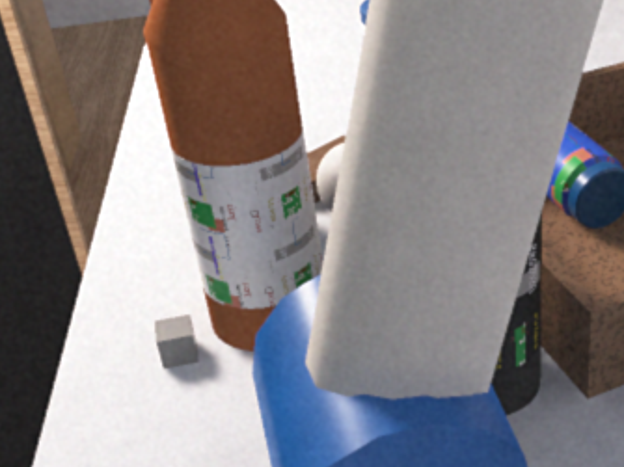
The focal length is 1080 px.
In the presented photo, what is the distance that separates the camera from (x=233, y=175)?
0.72m

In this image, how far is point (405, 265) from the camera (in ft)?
1.24

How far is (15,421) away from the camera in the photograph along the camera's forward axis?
4.249 feet

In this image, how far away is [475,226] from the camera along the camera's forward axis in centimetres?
36.5

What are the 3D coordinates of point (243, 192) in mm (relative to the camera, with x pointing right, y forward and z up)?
(-43, 725, 26)

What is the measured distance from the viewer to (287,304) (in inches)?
18.70

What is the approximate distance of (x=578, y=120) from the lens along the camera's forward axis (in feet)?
3.16

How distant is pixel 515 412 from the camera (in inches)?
28.00

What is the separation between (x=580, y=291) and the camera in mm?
692

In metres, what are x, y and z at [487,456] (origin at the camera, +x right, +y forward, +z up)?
(0.066, 0.404, -0.085)

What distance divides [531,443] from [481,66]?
40.8 cm
